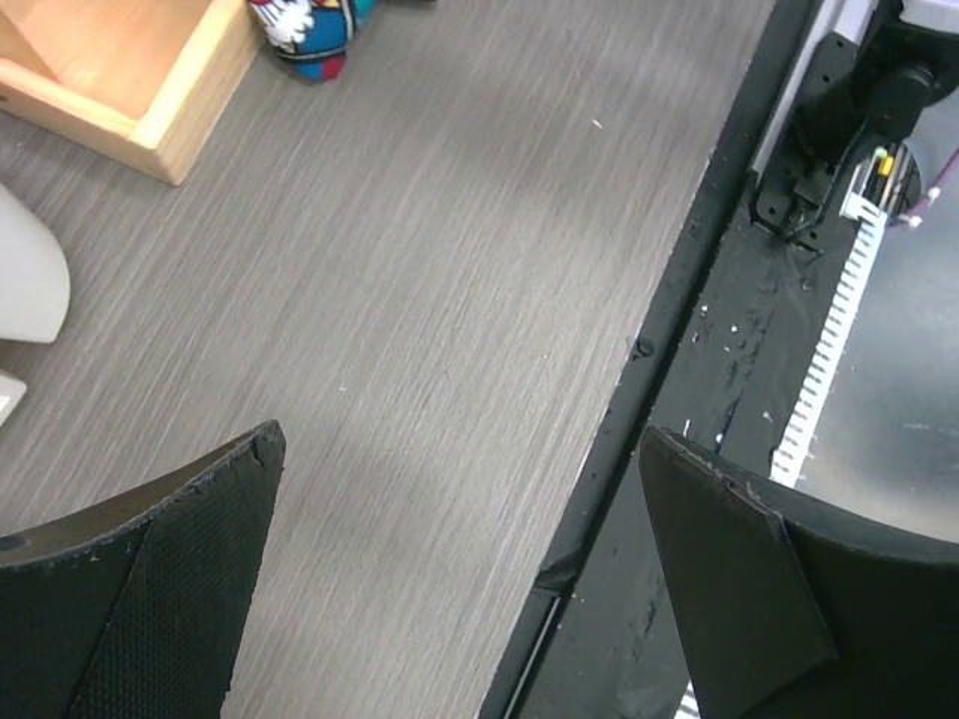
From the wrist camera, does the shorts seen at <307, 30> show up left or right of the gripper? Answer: Confirmed: left.
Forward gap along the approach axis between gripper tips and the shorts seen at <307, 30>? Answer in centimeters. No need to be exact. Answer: The shorts seen at <307, 30>: 34 centimetres.
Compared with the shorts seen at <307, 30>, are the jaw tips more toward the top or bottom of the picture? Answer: The jaw tips are closer to the bottom edge than the shorts seen at <307, 30>.
